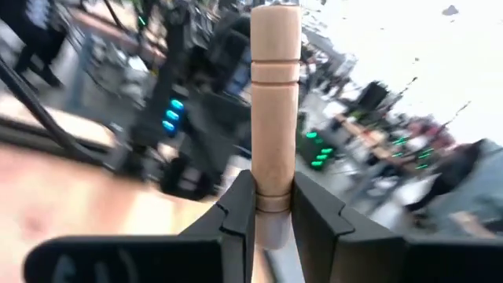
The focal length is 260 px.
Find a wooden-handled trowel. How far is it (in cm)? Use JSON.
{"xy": [274, 93], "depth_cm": 8.9}
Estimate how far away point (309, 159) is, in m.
4.032
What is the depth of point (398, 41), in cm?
388.3
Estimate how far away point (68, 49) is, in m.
1.687
